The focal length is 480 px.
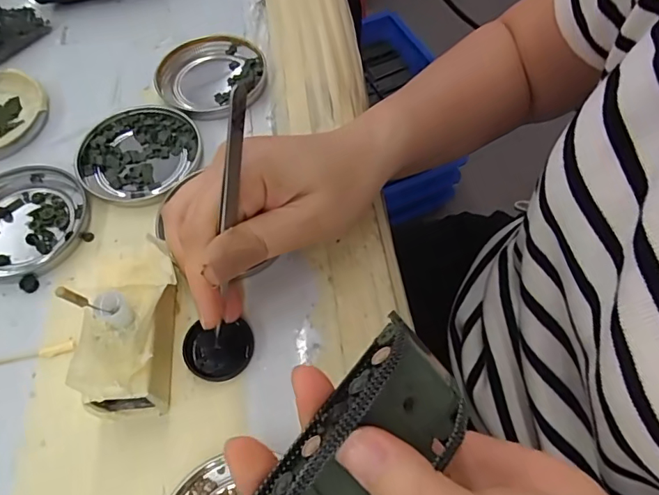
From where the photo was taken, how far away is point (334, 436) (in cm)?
14.9

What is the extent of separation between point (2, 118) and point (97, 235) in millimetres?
131

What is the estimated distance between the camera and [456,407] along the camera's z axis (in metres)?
0.178

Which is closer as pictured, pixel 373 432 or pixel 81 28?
pixel 373 432

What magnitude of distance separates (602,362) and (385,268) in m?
0.117

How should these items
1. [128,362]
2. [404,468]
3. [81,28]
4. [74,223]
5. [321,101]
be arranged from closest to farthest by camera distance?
[404,468]
[128,362]
[74,223]
[321,101]
[81,28]

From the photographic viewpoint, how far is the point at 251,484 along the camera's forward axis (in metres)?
0.152

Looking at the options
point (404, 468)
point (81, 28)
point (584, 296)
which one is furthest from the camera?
point (81, 28)

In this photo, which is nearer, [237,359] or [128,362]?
[128,362]

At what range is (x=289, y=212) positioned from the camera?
22.8 centimetres

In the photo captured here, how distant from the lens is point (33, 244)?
0.287m

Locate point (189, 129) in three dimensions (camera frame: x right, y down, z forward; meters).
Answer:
(-0.096, -0.081, 0.331)

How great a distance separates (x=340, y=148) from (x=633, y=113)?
0.443ft

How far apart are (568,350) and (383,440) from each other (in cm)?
17.6

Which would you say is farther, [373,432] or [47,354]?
[47,354]

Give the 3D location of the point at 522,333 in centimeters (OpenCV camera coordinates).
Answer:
(12.1, 5.4, 30.2)

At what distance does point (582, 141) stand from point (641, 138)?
2.9cm

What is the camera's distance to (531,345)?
29.9 centimetres

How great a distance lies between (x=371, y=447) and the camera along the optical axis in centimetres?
15.0

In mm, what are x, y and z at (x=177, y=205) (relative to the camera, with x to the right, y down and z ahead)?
(-78, -22, 248)

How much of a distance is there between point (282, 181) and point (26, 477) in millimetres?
186

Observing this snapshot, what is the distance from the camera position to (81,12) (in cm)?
39.5

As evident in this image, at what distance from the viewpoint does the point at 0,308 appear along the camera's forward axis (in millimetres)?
271
